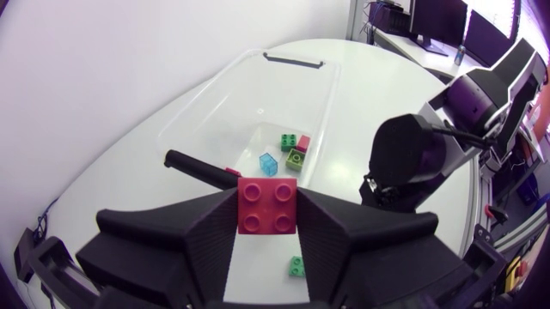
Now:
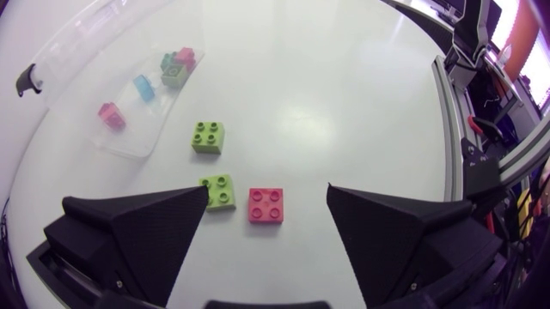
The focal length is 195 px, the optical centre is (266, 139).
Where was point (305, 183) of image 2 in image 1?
hidden
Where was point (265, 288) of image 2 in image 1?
out of view
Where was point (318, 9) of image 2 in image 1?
[392, 96]
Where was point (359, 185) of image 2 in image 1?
hidden
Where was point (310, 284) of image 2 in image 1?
out of view
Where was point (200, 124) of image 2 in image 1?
hidden
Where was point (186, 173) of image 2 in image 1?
hidden
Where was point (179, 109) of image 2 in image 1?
hidden
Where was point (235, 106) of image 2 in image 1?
[344, 195]
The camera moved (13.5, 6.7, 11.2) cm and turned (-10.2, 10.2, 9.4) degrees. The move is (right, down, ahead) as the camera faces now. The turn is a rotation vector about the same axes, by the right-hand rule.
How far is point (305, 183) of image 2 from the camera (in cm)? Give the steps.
Same point in image 1: hidden, so can't triangulate
Estimated depth ~ 20.1 cm
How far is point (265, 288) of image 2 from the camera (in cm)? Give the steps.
Same point in image 1: out of view, so can't triangulate
Estimated depth ~ 14.6 cm
